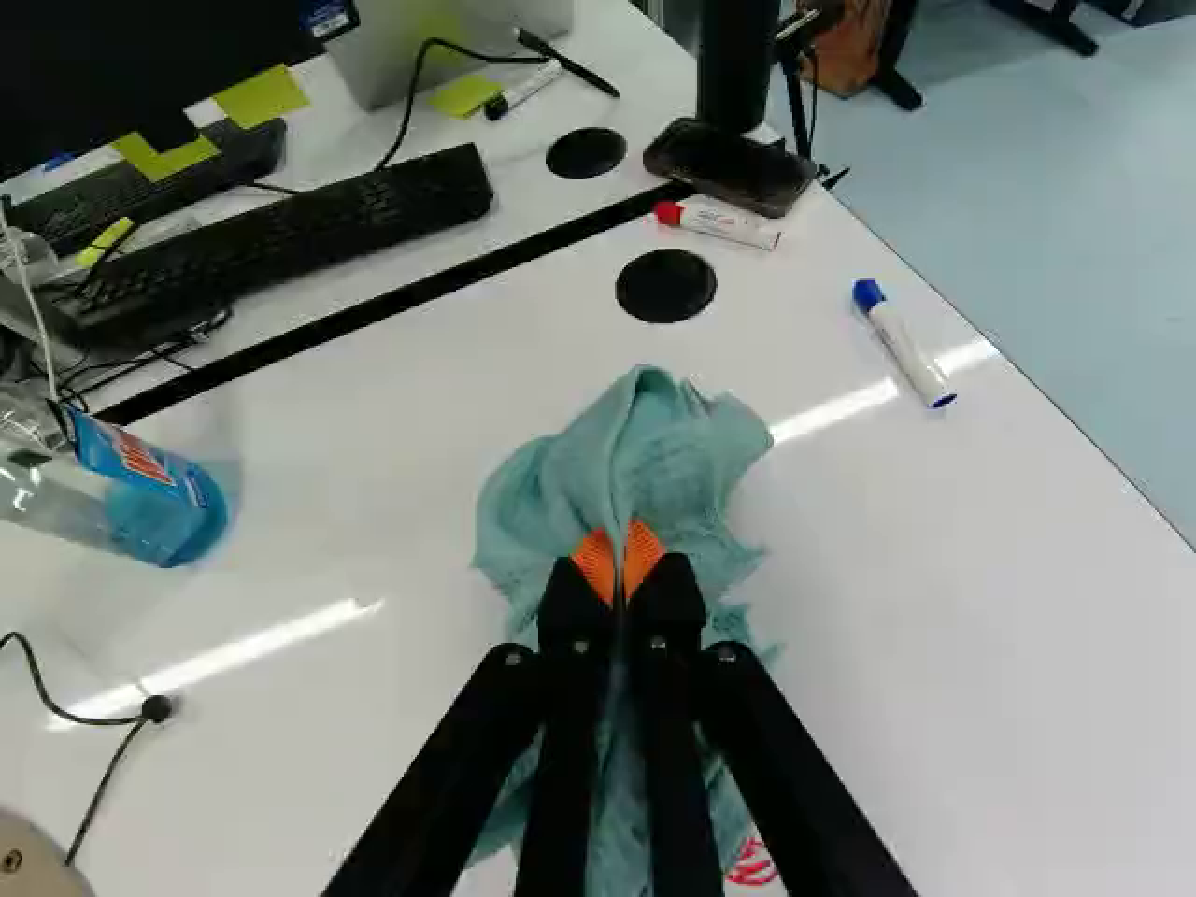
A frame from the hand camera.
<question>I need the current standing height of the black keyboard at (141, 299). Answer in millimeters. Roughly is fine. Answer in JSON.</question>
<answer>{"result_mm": 37}</answer>
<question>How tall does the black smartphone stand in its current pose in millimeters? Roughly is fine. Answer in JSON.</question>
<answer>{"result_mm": 17}</answer>
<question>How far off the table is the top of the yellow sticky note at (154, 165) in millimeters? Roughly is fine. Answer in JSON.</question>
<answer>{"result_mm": 125}</answer>
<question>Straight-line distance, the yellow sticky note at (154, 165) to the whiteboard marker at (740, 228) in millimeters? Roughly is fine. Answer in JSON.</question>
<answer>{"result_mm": 556}</answer>
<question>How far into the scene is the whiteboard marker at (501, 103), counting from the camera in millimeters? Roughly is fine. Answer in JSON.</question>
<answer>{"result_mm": 534}</answer>
